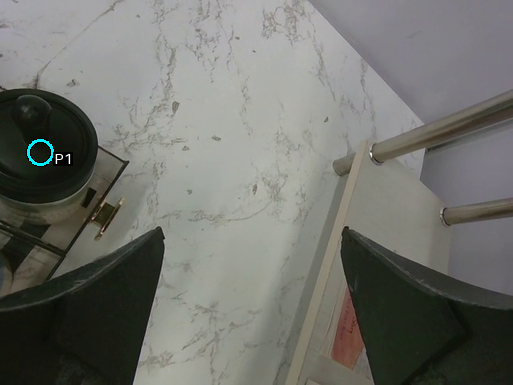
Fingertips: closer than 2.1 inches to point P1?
nope

